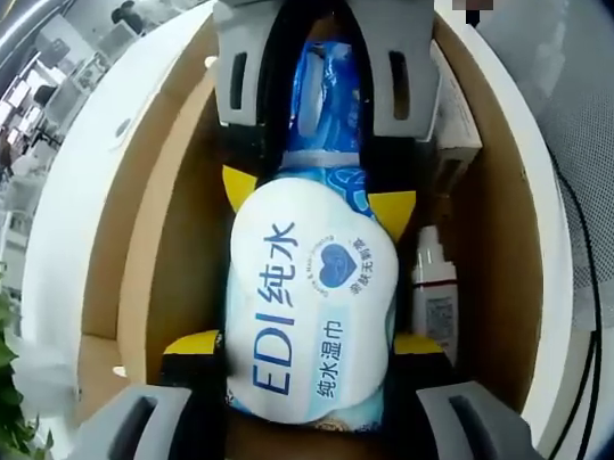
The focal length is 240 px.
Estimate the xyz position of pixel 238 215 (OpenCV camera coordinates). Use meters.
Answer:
(-0.033, -0.007, 0.113)

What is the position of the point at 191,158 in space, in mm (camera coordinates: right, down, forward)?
(-57, -36, 108)

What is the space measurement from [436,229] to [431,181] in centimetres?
3.1

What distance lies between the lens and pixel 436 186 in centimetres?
14.1

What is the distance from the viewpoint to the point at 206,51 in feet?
0.601

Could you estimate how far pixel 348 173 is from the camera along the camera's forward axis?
0.113 m

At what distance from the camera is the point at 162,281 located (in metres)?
0.092

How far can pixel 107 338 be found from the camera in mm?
157

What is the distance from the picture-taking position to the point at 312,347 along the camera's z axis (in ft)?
0.287

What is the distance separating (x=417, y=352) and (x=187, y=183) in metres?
0.127

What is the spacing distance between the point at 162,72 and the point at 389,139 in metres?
0.498

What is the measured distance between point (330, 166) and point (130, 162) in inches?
8.56

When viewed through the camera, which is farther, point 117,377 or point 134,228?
point 134,228

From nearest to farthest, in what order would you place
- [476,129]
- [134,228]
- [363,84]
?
1. [363,84]
2. [476,129]
3. [134,228]

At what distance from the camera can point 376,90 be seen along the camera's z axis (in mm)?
73

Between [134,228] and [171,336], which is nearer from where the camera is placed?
[171,336]

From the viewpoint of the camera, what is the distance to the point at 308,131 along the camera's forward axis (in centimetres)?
12.6

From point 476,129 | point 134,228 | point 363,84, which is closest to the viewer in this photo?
point 363,84

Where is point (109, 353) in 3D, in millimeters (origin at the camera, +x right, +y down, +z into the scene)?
(-164, 104, 131)

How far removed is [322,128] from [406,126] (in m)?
0.056

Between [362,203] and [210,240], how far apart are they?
0.080 metres

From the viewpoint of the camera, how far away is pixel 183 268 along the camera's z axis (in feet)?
0.341

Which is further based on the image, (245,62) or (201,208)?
(201,208)
